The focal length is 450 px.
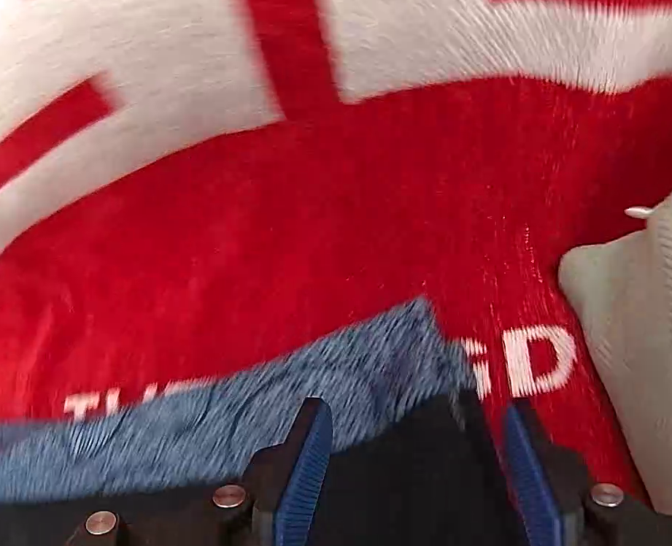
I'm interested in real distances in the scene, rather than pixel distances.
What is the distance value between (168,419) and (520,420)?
0.505 ft

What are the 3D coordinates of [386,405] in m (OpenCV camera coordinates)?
(0.019, 0.052, 0.171)

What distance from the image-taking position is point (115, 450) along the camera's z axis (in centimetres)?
18.7

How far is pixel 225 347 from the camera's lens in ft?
0.644

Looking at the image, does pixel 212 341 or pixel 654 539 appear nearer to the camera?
pixel 654 539

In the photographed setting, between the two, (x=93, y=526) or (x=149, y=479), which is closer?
(x=93, y=526)

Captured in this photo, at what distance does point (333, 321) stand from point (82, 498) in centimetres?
15.9

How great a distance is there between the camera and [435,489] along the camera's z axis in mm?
151

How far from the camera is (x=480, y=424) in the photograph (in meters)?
0.160

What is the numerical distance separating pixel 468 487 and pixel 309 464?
0.080 m

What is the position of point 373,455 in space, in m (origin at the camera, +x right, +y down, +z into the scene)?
(0.013, 0.070, 0.163)

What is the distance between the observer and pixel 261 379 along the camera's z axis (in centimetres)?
18.5

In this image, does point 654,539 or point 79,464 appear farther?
point 79,464

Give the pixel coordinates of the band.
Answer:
(171, 441)

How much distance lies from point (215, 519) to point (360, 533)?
0.320 ft

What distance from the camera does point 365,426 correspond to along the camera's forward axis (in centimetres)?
16.9

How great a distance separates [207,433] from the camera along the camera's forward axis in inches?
7.10

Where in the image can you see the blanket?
(279,238)

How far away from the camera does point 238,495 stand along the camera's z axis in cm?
7.9
